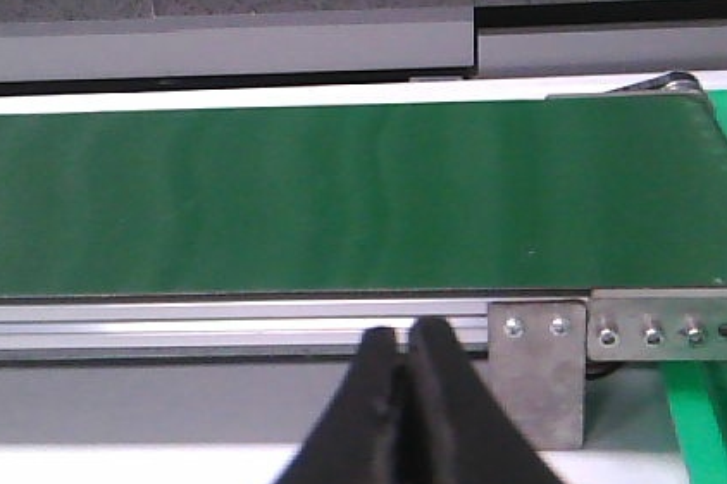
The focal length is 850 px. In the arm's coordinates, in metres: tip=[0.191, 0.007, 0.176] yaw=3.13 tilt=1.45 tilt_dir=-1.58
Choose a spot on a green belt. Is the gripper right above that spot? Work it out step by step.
Green belt: pixel (285, 193)
Spot straight below the gripper: below the picture
Error right in the picture ≈ -0.057 m
Error up in the picture ≈ 0.218 m
Picture right, in the arm's axes = (cos(yaw), sin(yaw)) = (cos(3.13), sin(3.13)) = (-1.000, 0.012)
Picture up, in the arm's axes = (-sin(yaw), cos(yaw)) = (-0.012, -1.000)
Move = error right × picture right + error up × picture up = -0.057 × (-1.000, 0.012) + 0.218 × (-0.012, -1.000) = (0.054, -0.219) m
Goal = tip + move = (0.191, 0.007) + (0.054, -0.219) = (0.245, -0.212) m
Distance to move = √(0.054² + (-0.219)²) = 0.226 m
Lined up (within 0.02 m)? 0.226 ≥ 0.02, so no
